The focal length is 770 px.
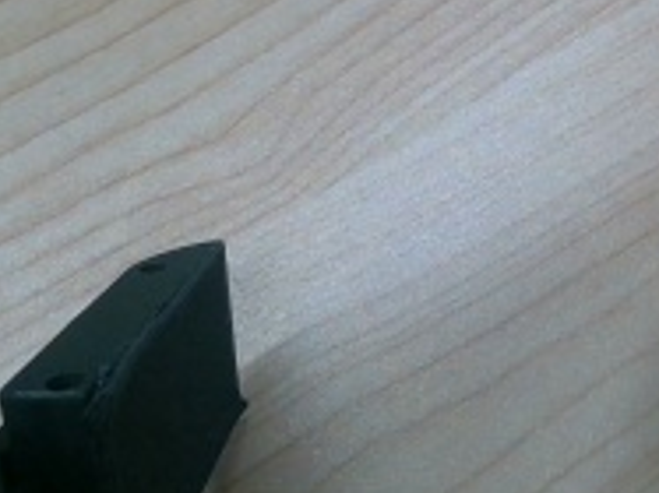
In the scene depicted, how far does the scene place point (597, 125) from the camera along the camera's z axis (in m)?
0.122

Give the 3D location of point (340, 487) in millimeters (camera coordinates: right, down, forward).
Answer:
(2, 31, 98)

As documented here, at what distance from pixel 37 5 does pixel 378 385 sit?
0.097 m

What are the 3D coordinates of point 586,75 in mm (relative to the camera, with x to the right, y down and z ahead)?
(44, -29, 127)

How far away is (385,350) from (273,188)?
0.107ft

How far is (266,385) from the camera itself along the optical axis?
106mm

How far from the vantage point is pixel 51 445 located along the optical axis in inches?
2.63

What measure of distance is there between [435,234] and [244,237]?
29 mm

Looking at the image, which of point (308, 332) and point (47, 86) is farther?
point (47, 86)

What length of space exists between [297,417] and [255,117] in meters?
0.052

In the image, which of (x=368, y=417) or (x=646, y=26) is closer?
(x=368, y=417)

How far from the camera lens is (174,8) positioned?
144 millimetres

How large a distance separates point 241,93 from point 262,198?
22 mm

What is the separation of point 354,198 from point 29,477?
0.065 metres

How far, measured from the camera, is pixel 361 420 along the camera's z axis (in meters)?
0.102

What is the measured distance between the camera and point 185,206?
0.123 metres

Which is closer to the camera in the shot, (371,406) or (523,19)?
(371,406)

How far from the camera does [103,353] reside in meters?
0.072

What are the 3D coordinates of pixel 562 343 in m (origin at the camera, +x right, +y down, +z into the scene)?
(0.033, 0.014, 0.104)

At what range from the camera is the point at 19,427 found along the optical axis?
6.7 centimetres

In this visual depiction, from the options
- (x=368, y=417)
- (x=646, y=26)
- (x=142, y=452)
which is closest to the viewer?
(x=142, y=452)

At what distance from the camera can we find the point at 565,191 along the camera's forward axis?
116 millimetres

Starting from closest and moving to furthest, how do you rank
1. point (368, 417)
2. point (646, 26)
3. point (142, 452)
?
point (142, 452), point (368, 417), point (646, 26)
